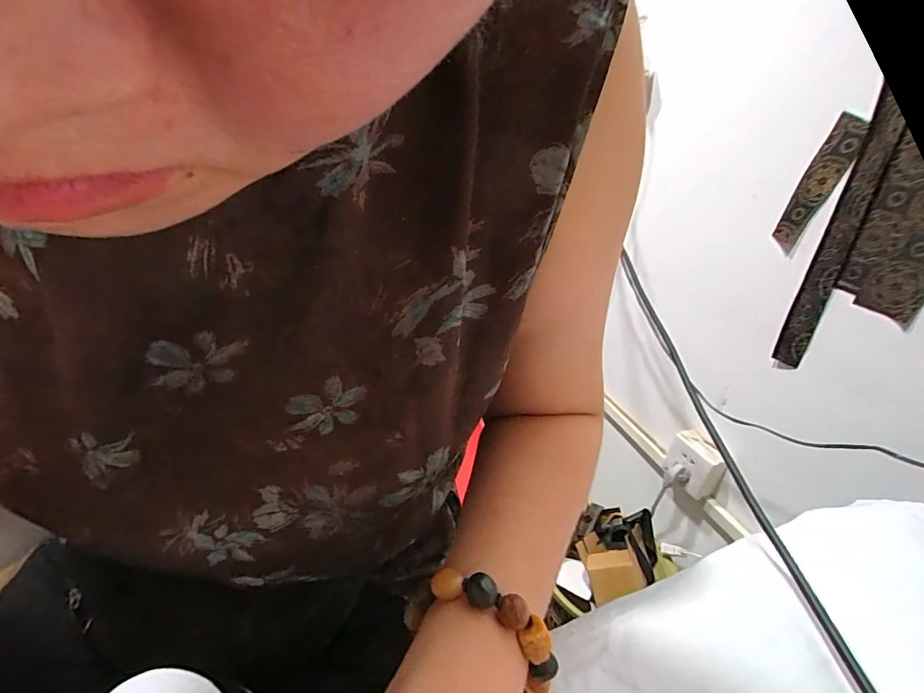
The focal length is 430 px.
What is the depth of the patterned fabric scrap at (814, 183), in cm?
62.2
